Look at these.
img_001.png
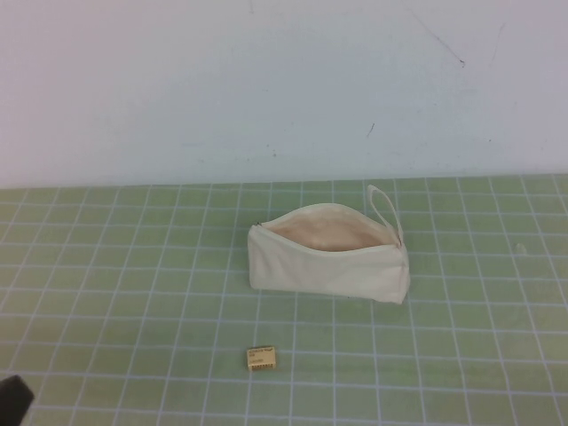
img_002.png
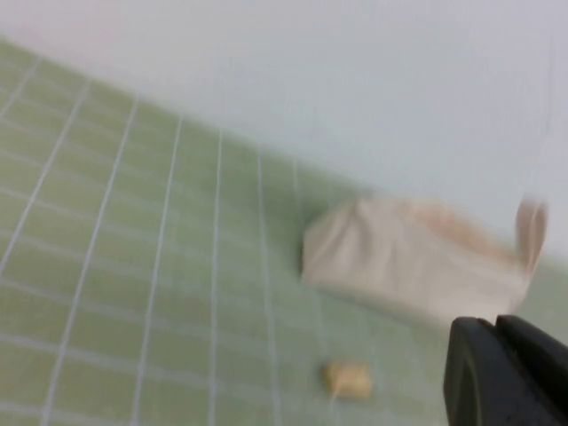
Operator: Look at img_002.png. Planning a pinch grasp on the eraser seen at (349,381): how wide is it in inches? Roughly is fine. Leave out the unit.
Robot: 1
